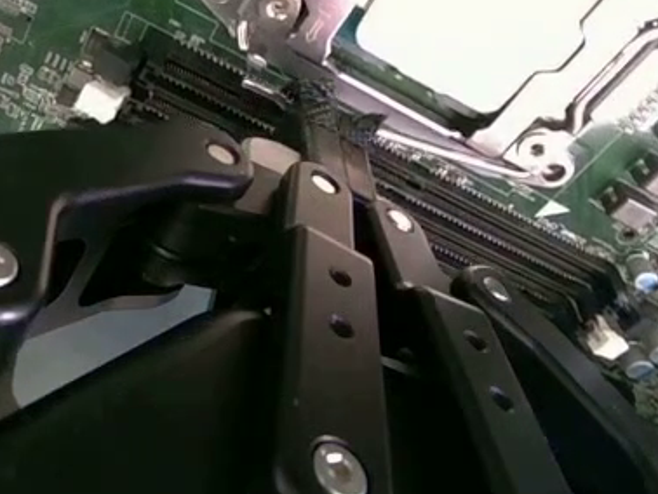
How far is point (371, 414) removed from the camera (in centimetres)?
7.3

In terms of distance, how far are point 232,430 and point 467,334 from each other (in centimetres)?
3.9

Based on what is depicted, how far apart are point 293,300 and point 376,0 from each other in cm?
7.9

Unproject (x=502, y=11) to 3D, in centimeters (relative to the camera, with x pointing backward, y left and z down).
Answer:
(-14.0, -3.5, -4.8)

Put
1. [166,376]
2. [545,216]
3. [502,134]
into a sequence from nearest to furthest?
[166,376] < [502,134] < [545,216]

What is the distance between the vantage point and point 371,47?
145mm

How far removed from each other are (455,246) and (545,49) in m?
0.061

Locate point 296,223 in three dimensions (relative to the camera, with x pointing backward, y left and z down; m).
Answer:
(-0.103, 0.005, -0.004)

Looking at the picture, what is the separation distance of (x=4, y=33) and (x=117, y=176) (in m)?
0.082

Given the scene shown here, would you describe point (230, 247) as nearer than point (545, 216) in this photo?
Yes

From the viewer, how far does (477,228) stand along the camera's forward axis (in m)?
0.187

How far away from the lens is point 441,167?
17.6 centimetres

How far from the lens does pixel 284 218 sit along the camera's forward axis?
10.6 centimetres

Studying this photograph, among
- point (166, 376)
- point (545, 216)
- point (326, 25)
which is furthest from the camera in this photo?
point (545, 216)

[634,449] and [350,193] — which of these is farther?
[350,193]

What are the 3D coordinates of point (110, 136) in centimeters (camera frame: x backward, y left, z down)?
(-9.9, 3.2, -1.6)

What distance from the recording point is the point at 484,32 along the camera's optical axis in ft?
0.471

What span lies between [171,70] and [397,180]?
6.2 centimetres

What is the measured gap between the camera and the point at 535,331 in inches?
4.51

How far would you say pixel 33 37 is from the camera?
0.490 feet

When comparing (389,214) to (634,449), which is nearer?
(634,449)

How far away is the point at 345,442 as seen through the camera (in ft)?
0.224
